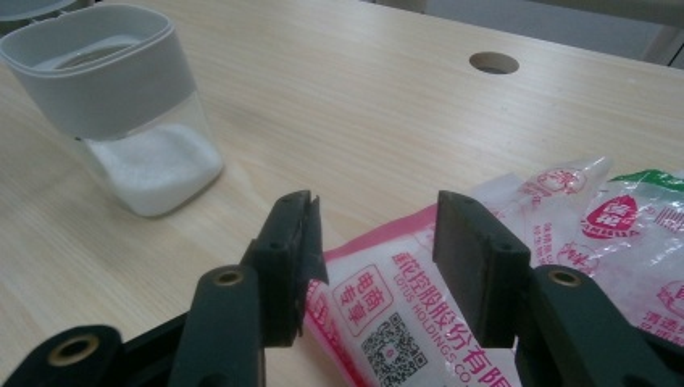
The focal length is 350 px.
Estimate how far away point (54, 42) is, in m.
0.195
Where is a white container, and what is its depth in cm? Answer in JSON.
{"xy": [150, 149], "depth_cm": 20.3}
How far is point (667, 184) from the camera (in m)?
0.161
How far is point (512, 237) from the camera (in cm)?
7.5
